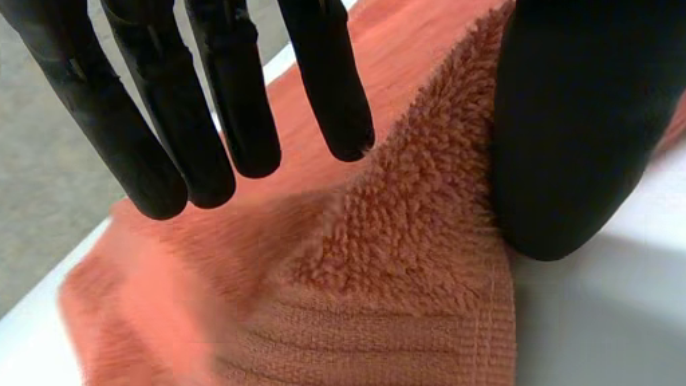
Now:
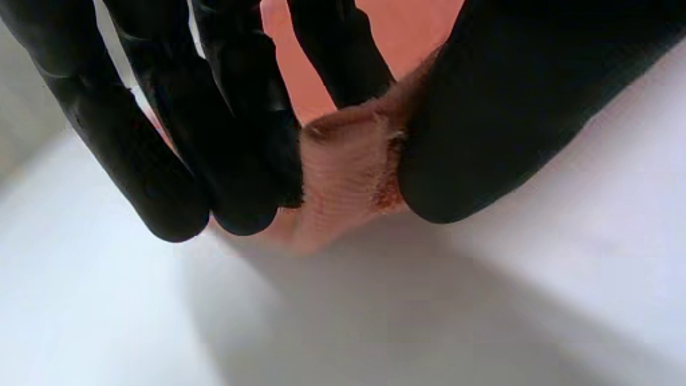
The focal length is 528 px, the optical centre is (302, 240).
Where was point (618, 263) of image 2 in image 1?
out of view
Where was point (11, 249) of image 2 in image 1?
out of view
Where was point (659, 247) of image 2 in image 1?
out of view
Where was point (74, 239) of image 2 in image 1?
out of view
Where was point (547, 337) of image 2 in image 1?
out of view
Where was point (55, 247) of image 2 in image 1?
out of view
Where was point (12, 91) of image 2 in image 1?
out of view
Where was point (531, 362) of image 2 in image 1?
out of view
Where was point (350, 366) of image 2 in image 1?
out of view
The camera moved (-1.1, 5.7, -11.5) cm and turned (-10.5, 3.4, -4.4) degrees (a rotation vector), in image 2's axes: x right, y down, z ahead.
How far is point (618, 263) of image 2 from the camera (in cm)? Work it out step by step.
In image 1: out of view, so can't triangulate
Depth by eye ≈ 17.4 cm
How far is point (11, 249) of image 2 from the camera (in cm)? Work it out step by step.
In image 1: out of view, so can't triangulate
Depth by eye ≈ 47.3 cm
